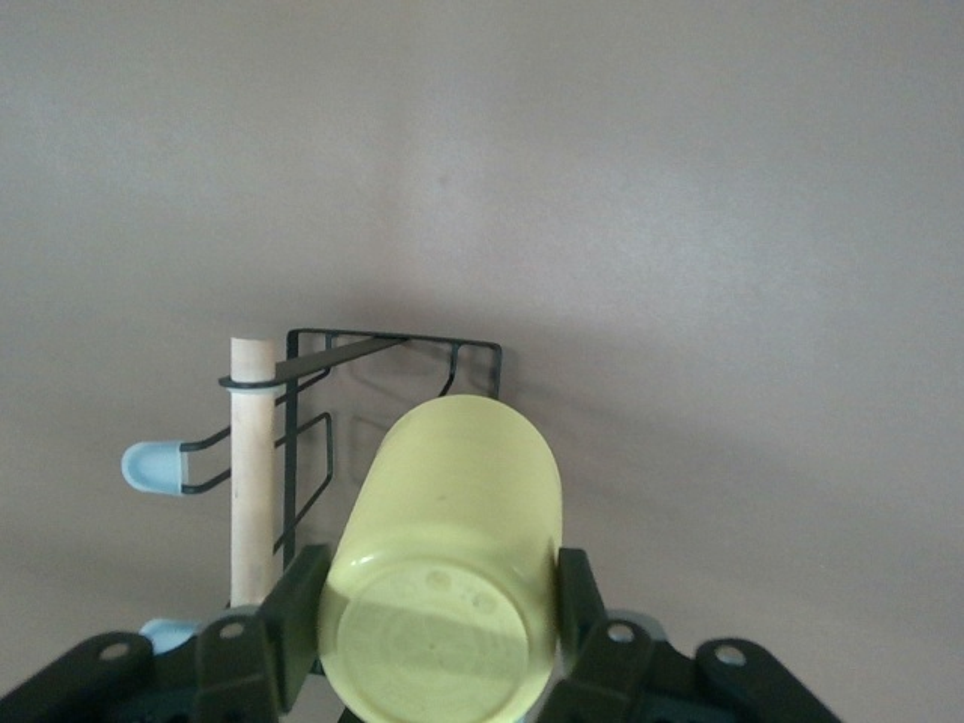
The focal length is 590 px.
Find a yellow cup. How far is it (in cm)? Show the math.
Position in the image: (446, 564)
Edge pixels: (335, 554), (556, 565)
Apparent size = sqrt((556 - 335)^2 + (565 - 554)^2) = 221 px
Physical size ≈ 5.4 cm
Distance from the camera = focal length * physical size / apparent size = 590 * 5.4 / 221 = 14.4 cm
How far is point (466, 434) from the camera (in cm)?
18.6
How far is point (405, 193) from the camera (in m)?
0.346
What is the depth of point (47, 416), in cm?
39.6
